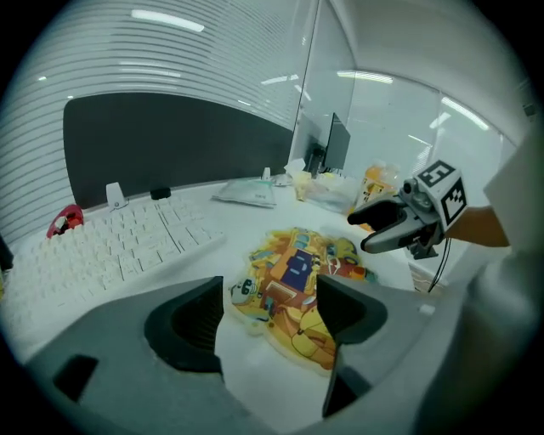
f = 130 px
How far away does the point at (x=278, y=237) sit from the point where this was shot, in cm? It's 22.9 centimeters away.
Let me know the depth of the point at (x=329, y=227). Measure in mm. About 295 millimeters from the camera.
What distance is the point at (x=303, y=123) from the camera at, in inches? I'd estimate 27.1 inches.
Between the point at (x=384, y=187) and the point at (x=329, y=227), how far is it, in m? Roughly 0.186 meters in a straight line.
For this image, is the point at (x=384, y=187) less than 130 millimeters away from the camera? No
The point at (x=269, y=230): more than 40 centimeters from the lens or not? No
